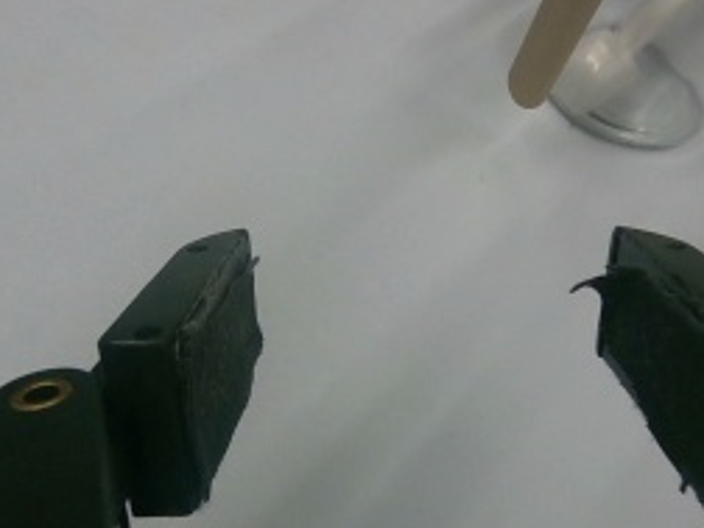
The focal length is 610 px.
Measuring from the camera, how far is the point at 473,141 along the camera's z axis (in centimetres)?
23.4

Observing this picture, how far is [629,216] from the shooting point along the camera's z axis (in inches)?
8.78

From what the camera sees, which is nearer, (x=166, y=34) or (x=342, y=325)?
(x=342, y=325)

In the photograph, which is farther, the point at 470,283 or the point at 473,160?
the point at 473,160

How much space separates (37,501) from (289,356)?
123 mm

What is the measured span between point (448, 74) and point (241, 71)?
84 mm

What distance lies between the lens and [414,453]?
16.8 cm

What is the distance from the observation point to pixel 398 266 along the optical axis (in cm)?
20.0

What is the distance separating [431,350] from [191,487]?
0.388ft

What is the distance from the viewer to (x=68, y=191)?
202 mm

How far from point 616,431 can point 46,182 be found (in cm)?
19.6

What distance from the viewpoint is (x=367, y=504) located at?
160 millimetres

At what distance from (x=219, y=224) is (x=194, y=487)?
133mm

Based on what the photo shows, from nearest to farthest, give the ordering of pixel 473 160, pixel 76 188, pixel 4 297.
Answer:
1. pixel 4 297
2. pixel 76 188
3. pixel 473 160

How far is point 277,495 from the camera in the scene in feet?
0.521

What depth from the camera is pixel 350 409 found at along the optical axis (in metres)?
0.173

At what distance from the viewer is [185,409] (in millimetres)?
74

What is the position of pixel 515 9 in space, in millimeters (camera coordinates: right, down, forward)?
(76, -118, 279)

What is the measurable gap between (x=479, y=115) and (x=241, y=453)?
0.157 meters

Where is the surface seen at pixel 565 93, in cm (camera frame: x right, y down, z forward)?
(8.7, -6.9, 24.4)

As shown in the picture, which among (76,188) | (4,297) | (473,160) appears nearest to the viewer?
(4,297)

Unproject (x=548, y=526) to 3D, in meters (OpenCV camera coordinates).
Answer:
(0.054, 0.072, 0.161)
